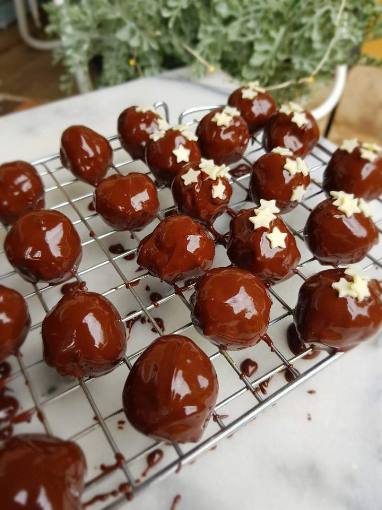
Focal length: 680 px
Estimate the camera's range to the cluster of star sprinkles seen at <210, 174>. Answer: Somewhere near 31.3cm.
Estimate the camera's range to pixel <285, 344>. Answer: Somewhere near 30.1cm.
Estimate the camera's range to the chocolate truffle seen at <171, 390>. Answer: Somewhere near 24.7cm.
